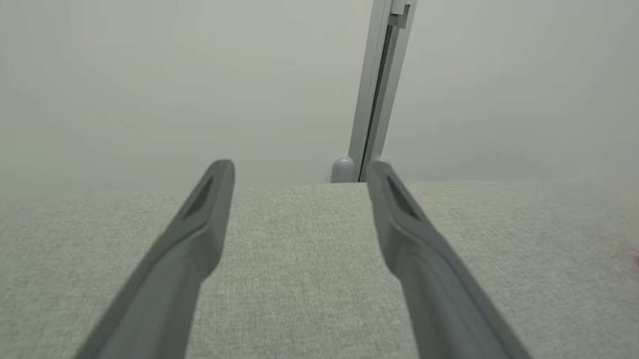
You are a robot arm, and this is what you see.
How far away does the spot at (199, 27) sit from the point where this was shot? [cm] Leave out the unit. 46.3
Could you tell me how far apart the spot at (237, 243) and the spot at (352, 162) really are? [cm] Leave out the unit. 40.9
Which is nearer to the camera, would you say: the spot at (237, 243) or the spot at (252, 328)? spot at (252, 328)
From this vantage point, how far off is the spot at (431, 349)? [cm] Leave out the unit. 6.4
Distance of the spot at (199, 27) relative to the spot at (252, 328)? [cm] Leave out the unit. 42.4
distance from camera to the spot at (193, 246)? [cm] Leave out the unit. 7.8
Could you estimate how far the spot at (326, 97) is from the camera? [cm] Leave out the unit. 55.5
